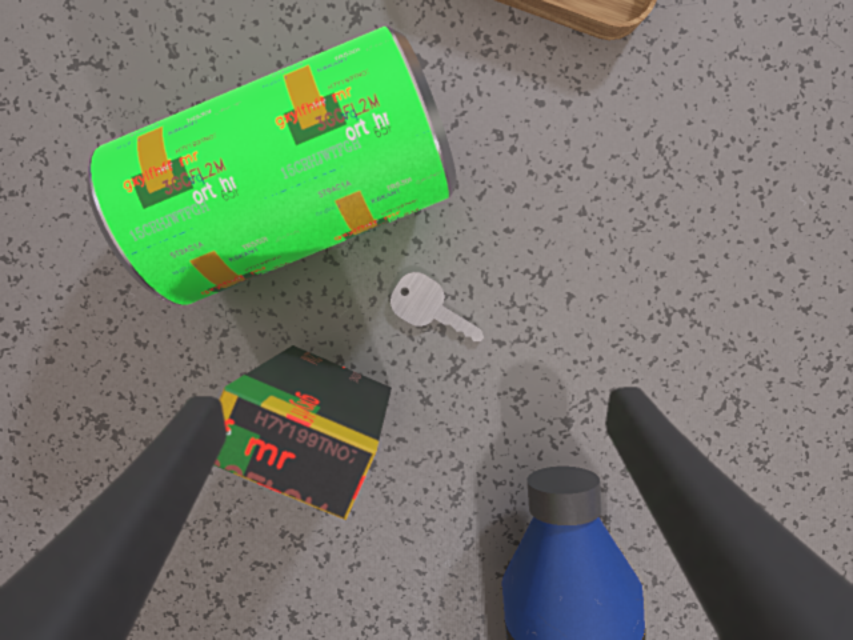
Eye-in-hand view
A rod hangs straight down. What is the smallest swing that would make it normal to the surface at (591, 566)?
31 deg
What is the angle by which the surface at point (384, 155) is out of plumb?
63 deg
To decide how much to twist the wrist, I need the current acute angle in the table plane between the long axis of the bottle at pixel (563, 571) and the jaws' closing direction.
86 deg
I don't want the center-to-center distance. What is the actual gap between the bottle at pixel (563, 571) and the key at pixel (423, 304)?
0.062 m
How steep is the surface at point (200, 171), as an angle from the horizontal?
4 deg
